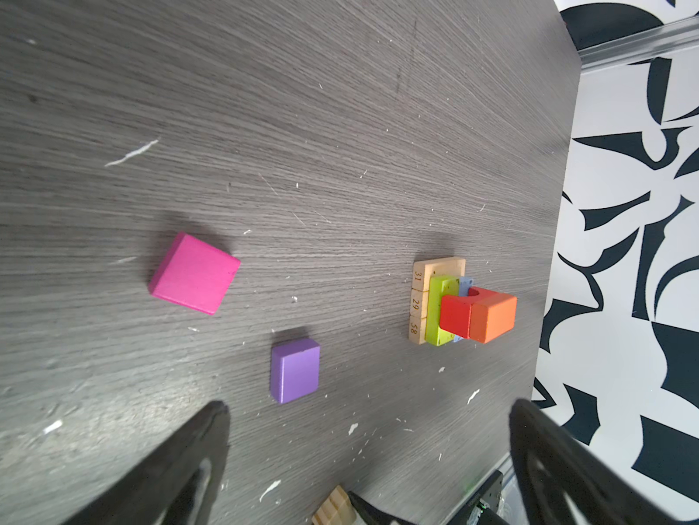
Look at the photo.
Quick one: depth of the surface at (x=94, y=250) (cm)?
13.4 centimeters
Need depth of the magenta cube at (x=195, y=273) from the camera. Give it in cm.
14.6 centimeters
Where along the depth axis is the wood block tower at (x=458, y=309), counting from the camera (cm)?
25.3 centimeters
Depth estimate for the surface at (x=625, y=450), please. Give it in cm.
54.4 centimeters
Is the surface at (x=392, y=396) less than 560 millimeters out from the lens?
Yes
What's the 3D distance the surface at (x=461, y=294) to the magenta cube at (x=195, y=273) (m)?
0.230 meters
